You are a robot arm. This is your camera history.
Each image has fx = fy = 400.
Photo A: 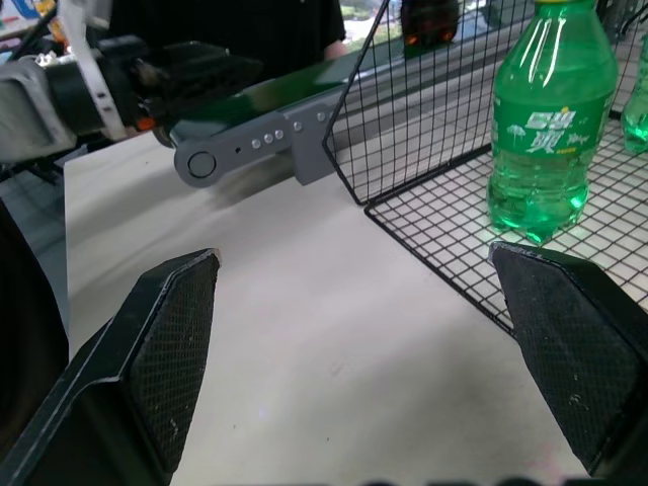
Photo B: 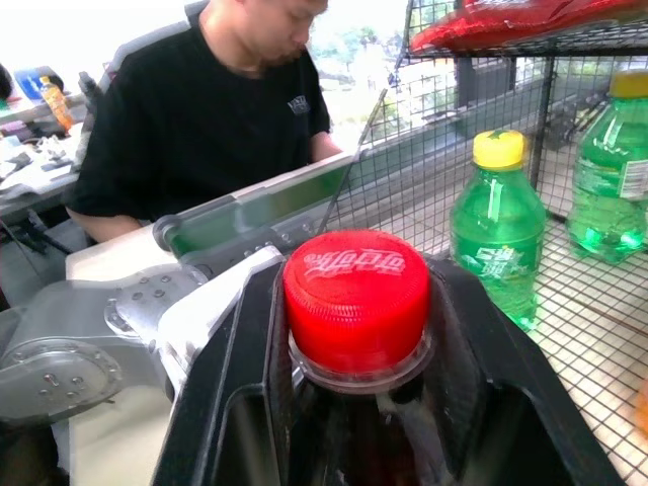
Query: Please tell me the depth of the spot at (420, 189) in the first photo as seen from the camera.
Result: 33.3 centimeters
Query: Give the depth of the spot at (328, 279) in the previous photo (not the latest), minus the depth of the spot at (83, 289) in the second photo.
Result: 4.9 centimeters
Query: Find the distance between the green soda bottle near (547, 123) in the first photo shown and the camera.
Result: 21.2 centimeters
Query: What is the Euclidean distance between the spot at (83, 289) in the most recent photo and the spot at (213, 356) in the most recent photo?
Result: 19.5 centimeters
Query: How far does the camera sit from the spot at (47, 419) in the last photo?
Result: 21.4 centimeters
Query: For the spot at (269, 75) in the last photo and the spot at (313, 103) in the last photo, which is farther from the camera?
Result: The spot at (313, 103) in the last photo
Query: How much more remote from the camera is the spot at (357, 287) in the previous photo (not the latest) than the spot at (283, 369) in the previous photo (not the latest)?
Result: 3.6 centimeters
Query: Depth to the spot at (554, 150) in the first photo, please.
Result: 22.0 centimeters
